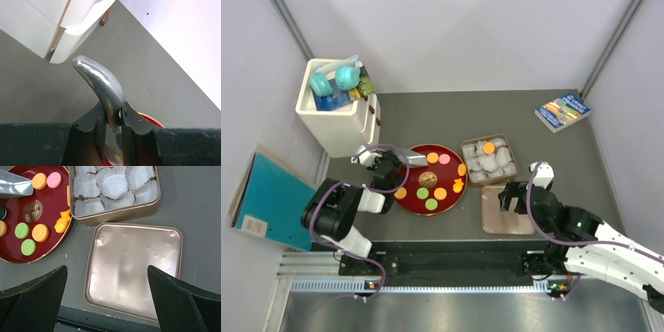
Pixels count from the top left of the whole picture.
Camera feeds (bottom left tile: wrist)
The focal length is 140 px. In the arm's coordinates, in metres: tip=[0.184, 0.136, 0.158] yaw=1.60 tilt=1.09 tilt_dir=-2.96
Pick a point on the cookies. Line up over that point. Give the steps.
Cookies: pixel (40, 232)
Where the gripper would land: (127, 272)
Offset right in the image ≈ -0.221 m
Offset up in the image ≈ 0.102 m
Image right, in the arm's axes = (cos(yaw), sin(yaw)) = (cos(1.60), sin(1.60)) = (-0.029, 1.000)
Image up, in the arm's axes = (-sin(yaw), cos(yaw)) = (-1.000, -0.029)
Move = offset right × image right + offset up × image up = -0.221 × (-0.029, 1.000) + 0.102 × (-1.000, -0.029) = (-0.096, -0.224) m
Target = tip + move = (0.184, 0.136) + (-0.096, -0.224) = (0.088, -0.088) m
Length of the move = √((-0.096)² + (-0.224)²) = 0.244 m
Already lined up (within 0.02 m)? 0.244 ≥ 0.02, so no
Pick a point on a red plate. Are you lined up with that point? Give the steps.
Red plate: pixel (12, 247)
Where the gripper would land: (127, 272)
Offset right in the image ≈ -0.323 m
Offset up in the image ≈ 0.070 m
Image right, in the arm's axes = (cos(yaw), sin(yaw)) = (cos(1.60), sin(1.60)) = (-0.029, 1.000)
Image up, in the arm's axes = (-sin(yaw), cos(yaw)) = (-1.000, -0.029)
Move = offset right × image right + offset up × image up = -0.323 × (-0.029, 1.000) + 0.070 × (-1.000, -0.029) = (-0.061, -0.325) m
Target = tip + move = (0.184, 0.136) + (-0.061, -0.325) = (0.123, -0.189) m
Length of the move = √((-0.061)² + (-0.325)²) = 0.331 m
Lined up (within 0.02 m)? 0.331 ≥ 0.02, so no
